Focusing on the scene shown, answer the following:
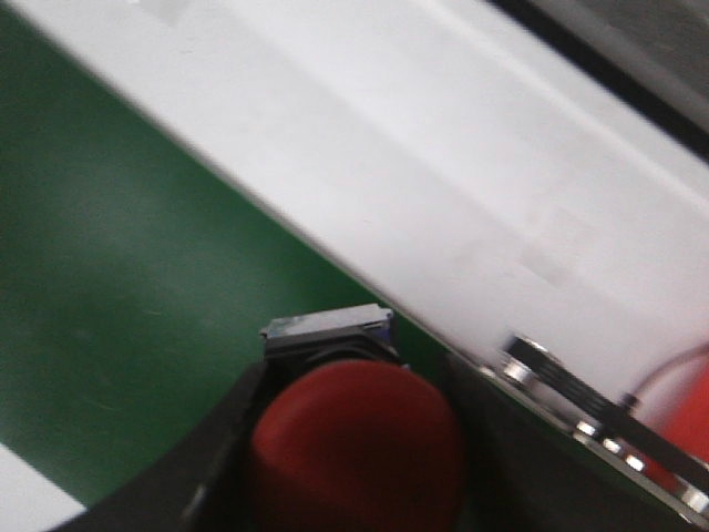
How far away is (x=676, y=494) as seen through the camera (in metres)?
0.25

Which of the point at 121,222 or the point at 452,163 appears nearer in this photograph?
the point at 121,222

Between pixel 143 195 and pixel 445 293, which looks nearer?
pixel 143 195

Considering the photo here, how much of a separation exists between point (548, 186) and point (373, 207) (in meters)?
0.10

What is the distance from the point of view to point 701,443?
280 millimetres

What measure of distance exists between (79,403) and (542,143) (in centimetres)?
27.0

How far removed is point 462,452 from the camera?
85mm

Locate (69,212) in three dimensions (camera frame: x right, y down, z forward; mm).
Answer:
(-125, -18, 243)

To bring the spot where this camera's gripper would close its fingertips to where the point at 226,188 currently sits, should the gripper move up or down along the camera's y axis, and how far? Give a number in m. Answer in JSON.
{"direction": "up", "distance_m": 0.060}

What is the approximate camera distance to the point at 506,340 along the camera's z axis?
0.999 ft

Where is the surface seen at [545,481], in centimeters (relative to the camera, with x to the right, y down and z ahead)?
(2.4, 2.9, 6.9)

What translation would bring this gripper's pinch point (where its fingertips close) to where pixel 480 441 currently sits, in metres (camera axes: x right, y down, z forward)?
(0.017, -0.004, -0.034)

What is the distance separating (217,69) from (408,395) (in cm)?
27.4

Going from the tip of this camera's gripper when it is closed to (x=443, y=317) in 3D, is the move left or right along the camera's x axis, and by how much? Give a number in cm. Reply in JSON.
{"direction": "right", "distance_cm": 4.9}

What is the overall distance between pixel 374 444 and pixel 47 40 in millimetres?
260

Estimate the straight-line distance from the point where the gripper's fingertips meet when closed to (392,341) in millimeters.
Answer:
114

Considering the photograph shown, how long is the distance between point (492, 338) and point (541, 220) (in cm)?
7.3

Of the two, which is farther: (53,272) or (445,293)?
(445,293)

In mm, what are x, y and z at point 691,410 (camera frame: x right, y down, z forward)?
(173, 80, 280)

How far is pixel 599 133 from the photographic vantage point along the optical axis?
312mm

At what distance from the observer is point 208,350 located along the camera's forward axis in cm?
23.8

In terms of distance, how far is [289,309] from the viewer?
23.9cm

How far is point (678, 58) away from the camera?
0.809ft

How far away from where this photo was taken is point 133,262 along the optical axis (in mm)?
240
